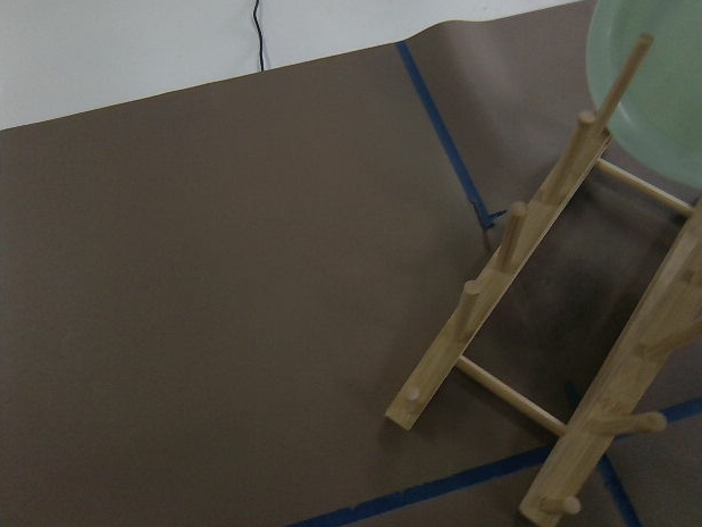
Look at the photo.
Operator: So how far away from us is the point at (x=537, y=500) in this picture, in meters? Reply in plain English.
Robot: The point at (x=537, y=500) lies at roughly 0.342 m from the camera.
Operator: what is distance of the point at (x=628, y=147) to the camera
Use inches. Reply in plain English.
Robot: The point at (x=628, y=147) has a depth from the camera of 13.3 in.
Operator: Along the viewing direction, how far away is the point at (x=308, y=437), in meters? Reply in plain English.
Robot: The point at (x=308, y=437) has a depth from the camera of 0.366 m.
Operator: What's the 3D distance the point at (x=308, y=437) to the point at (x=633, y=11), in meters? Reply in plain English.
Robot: The point at (x=633, y=11) lies at a distance from the point at (x=308, y=437) of about 0.348 m.
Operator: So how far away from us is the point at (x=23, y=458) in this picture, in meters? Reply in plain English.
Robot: The point at (x=23, y=458) sits 0.364 m from the camera.
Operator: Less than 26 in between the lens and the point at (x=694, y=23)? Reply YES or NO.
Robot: YES.
